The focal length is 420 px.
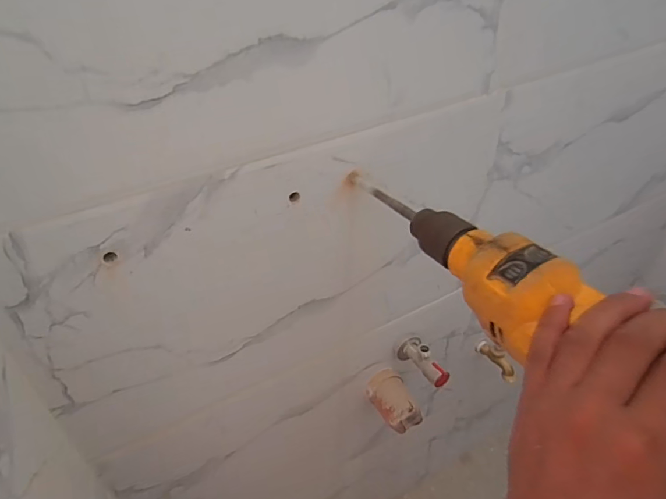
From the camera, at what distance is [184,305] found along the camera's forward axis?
443mm

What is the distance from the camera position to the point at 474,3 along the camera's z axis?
444 millimetres

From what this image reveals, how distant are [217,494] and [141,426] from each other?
18.4 centimetres

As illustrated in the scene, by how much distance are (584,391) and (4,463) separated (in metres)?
0.381

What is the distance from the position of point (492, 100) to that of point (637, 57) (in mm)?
275

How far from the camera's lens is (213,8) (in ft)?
1.066

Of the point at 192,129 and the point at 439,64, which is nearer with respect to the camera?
the point at 192,129

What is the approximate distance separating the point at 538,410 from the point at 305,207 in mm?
299

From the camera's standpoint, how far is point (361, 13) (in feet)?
1.273

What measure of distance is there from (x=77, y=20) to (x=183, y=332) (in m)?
0.306

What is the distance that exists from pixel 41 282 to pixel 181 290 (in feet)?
0.409

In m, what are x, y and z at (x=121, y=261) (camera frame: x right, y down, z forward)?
(-0.197, 0.011, 0.382)

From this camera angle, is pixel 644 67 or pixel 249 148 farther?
pixel 644 67

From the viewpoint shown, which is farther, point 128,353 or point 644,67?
point 644,67

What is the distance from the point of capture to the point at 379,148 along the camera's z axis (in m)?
0.474

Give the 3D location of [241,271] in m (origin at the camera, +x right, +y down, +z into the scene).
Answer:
(-0.101, 0.025, 0.461)

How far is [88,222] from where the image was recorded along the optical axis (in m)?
0.352

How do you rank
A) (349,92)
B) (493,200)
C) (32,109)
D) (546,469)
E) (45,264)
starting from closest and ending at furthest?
(546,469) < (32,109) < (45,264) < (349,92) < (493,200)

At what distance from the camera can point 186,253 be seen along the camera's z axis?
413 mm

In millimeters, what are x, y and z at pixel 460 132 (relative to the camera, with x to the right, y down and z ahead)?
(153, -142, 526)

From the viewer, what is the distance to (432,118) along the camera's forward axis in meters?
0.493

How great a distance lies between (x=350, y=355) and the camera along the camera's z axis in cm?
63.1

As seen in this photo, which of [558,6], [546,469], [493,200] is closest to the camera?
[546,469]
